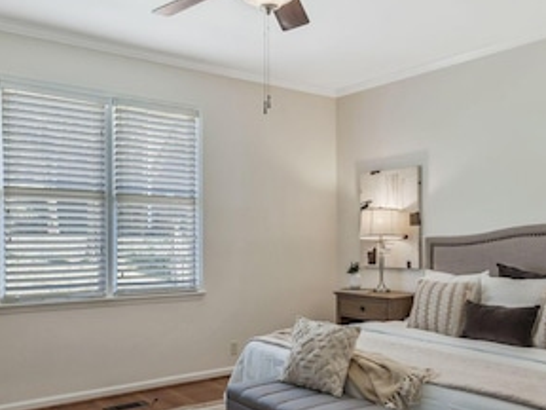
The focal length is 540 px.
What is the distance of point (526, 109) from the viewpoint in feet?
14.7

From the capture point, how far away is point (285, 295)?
17.2 ft

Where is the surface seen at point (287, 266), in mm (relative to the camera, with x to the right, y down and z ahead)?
(98, 600, 5277)

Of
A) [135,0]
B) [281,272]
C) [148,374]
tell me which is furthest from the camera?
[281,272]

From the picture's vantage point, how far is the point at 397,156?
526 centimetres

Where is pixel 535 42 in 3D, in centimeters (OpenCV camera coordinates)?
(184, -116, 445)

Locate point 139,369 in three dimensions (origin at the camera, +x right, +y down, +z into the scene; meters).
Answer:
(-1.09, 1.32, 4.18)

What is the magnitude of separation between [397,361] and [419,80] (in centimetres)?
296

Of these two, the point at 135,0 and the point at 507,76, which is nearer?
the point at 135,0

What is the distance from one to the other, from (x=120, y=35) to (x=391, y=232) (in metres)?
2.79

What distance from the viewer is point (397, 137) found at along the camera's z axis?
5279 mm

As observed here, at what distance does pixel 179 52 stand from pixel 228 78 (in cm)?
65

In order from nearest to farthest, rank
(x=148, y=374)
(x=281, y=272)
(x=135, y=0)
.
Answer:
(x=135, y=0)
(x=148, y=374)
(x=281, y=272)

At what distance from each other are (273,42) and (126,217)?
1759mm

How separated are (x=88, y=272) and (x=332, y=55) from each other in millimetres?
2643

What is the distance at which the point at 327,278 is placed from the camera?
565cm

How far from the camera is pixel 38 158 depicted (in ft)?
12.2

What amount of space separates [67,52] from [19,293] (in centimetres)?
180

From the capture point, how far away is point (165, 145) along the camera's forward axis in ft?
14.7

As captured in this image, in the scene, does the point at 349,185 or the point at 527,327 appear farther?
the point at 349,185

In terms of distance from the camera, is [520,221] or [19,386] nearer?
[19,386]

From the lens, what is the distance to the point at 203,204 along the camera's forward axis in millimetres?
4671

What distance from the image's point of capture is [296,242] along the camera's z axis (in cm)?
537
